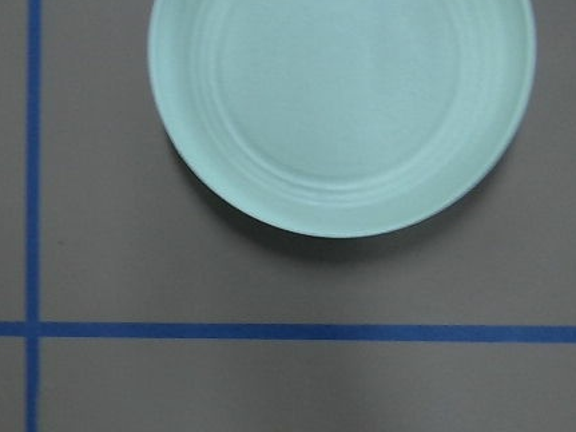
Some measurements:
Operator: 49 centimeters: is the spot at pixel (x=177, y=139) farther than that from the camera? (Y/N)
Robot: N.
Operator: 31 centimeters: is the spot at pixel (x=322, y=118) farther than that from the camera? (Y/N)
Robot: Y.
Operator: 100 centimeters: is the spot at pixel (x=14, y=393) farther than that from the camera? (Y/N)
Robot: N.
Operator: 80 centimeters: is the spot at pixel (x=10, y=83) farther than that from the camera? (Y/N)
Robot: N.
Operator: 30 centimeters: is the spot at pixel (x=350, y=161) farther than that from the camera? (Y/N)
Robot: Y.
Operator: 60 centimeters: is the spot at pixel (x=259, y=38) farther than that from the camera? (Y/N)
Robot: N.
Operator: Work out how far the spot at pixel (x=70, y=118) is from the camera's viewpoint.
Robot: 42.1 centimeters.
Operator: If I drew a straight line from the spot at pixel (x=70, y=118) to the spot at pixel (x=10, y=83), how long would it be?
Robot: 5.2 centimeters.
